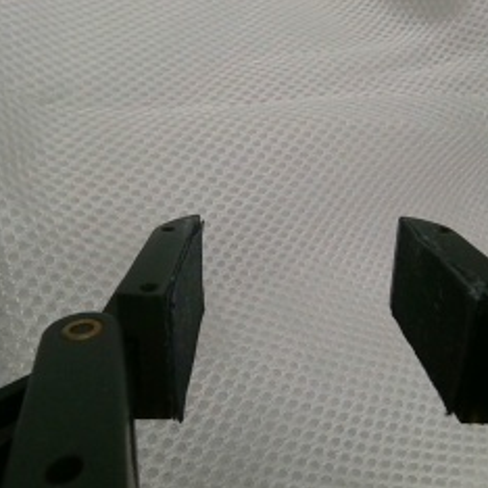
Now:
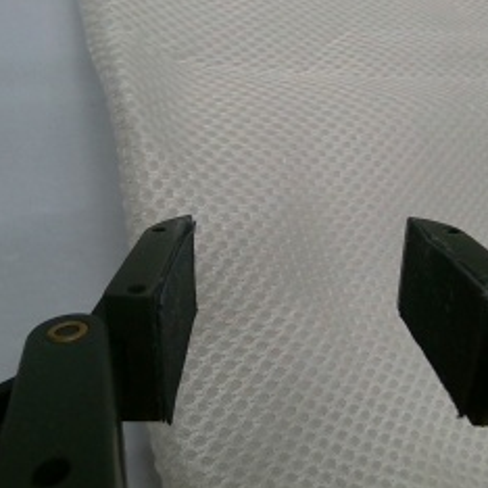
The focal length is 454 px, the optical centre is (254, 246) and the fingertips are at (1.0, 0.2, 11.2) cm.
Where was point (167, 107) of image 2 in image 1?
[30, 155]
